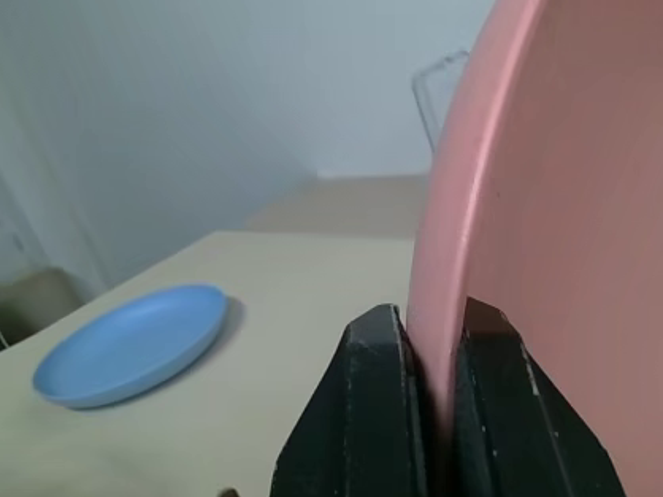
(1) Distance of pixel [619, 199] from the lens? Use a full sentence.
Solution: Pixel [619, 199] sits 14.0 centimeters from the camera.
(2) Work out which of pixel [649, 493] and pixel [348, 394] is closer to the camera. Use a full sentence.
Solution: The nearer to the camera, of pixel [649, 493] and pixel [348, 394], is pixel [348, 394].
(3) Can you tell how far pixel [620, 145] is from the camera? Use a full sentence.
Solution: The range from the camera to pixel [620, 145] is 13.8 centimeters.
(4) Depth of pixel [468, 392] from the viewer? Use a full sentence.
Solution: Seen from the camera, pixel [468, 392] lies at a depth of 6.9 centimeters.
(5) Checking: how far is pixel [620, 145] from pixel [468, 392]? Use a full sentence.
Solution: The 3D distance between pixel [620, 145] and pixel [468, 392] comes to 9.3 centimeters.
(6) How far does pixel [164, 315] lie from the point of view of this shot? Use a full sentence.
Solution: From the viewpoint of this photo, pixel [164, 315] is 66.9 centimeters away.
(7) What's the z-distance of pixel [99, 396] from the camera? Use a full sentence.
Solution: The distance from the camera to pixel [99, 396] is 52.4 centimeters.
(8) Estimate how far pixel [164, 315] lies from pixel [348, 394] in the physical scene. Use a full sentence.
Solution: The straight-line distance between pixel [348, 394] and pixel [164, 315] is 62.8 centimeters.
